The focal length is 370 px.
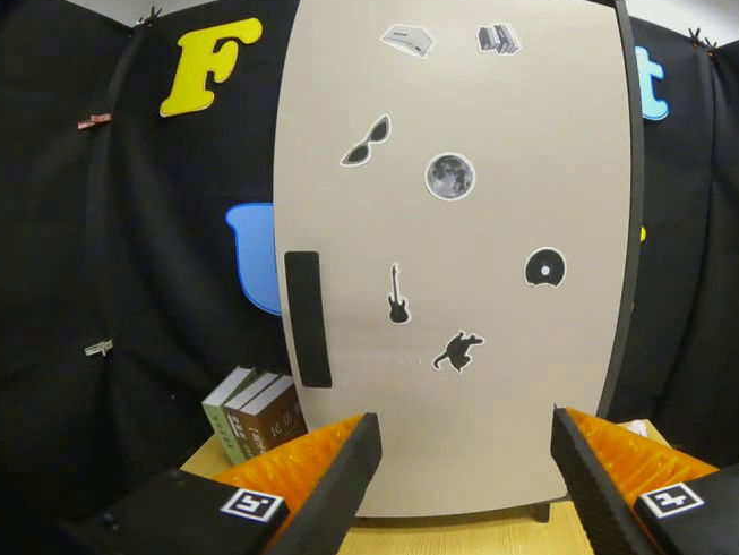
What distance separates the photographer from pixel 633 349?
741 mm

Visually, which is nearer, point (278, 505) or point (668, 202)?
point (278, 505)

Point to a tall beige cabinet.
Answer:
(457,235)

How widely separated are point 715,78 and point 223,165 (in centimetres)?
123.7

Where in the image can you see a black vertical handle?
[307, 318]

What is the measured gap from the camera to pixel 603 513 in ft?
0.21

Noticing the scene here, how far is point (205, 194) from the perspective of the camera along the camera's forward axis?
2.430ft

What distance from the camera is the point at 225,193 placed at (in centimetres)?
73.5

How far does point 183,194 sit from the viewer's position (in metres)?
0.75

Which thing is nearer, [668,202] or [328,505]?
[328,505]

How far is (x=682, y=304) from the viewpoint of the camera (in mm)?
679

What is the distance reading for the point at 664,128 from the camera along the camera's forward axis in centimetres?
57.4

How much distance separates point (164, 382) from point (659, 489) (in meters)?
1.05

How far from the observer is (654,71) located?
1.738ft

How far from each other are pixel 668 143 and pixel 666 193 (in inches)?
5.49

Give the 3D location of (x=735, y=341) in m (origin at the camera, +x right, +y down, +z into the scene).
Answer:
(0.906, 0.214, 0.589)

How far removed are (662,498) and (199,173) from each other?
87.1 centimetres

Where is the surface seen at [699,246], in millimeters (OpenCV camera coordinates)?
(786, -80, 632)
